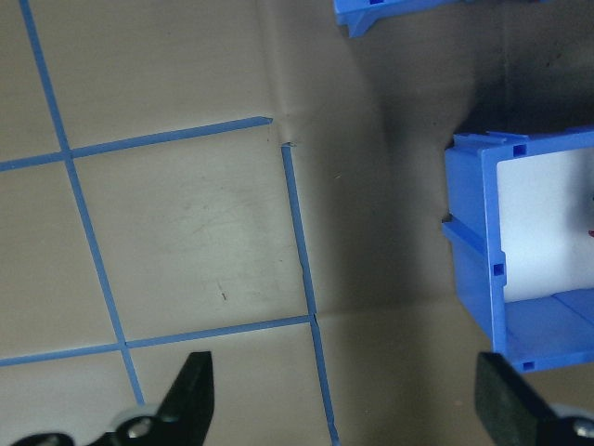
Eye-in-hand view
| pixel [178, 224] ↔ pixel [251, 220] distance (cm) | 8 |
| pixel [170, 112] range from camera (cm) | 46 |
| true distance pixel [170, 112] to pixel [556, 167] (cm) | 42 |
| pixel [251, 220] depth (from camera) (cm) | 49 |
| pixel [187, 214]–pixel [336, 271] distance (cm) | 18 |
| depth to pixel [336, 271] (cm) | 50 |
| estimated depth of pixel [556, 167] (cm) | 46 |
| estimated depth of pixel [178, 224] (cm) | 49 |
